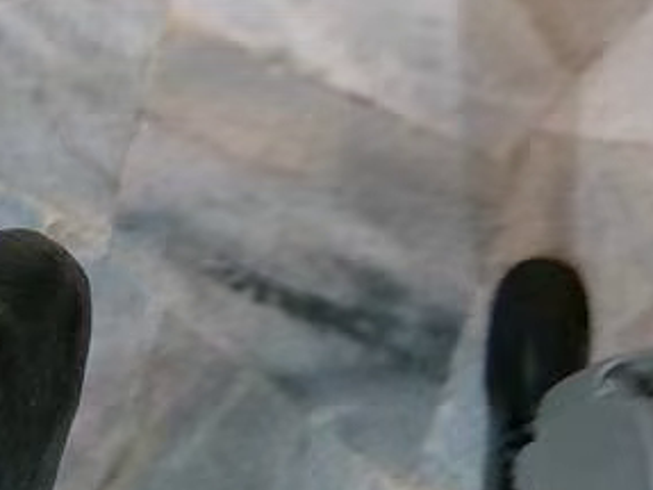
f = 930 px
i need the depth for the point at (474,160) About 649 mm.
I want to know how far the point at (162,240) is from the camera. 662 mm, roughly.
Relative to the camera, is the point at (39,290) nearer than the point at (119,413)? yes
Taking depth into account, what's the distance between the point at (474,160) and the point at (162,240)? roughly 229 mm
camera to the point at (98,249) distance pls 666 mm or so.
